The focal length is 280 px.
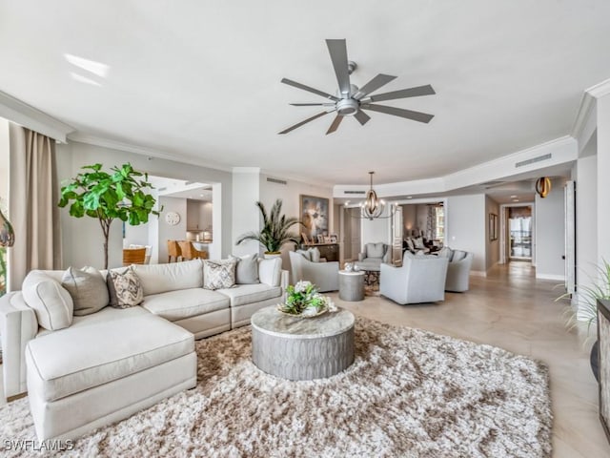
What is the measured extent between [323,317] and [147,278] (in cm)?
233

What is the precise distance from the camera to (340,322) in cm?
270

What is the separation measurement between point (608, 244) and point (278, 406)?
3579mm

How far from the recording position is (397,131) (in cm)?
408

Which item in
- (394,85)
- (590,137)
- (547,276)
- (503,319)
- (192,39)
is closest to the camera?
(192,39)

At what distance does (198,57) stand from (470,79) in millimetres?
2462

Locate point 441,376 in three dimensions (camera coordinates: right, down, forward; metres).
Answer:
(1.20, 1.29, 2.49)

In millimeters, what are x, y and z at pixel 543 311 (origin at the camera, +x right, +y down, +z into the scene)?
(3809, 1315, 4527)

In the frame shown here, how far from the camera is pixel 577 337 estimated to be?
3434 millimetres

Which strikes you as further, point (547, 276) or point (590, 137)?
point (547, 276)

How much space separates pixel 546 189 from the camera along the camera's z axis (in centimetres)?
533

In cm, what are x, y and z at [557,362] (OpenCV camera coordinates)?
(249, 131, 280)

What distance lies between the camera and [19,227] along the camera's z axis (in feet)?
10.9

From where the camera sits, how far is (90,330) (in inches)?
89.4

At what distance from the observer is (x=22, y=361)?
86.4 inches

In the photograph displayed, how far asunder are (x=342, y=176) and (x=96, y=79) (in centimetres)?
543

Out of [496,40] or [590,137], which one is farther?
[590,137]

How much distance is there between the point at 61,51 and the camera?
226cm

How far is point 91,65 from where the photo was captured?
8.04 feet

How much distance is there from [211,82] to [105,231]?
8.22 feet

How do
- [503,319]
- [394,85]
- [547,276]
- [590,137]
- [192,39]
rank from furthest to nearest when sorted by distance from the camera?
[547,276], [503,319], [590,137], [394,85], [192,39]

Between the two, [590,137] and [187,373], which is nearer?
[187,373]

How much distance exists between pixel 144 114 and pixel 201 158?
82.5 inches
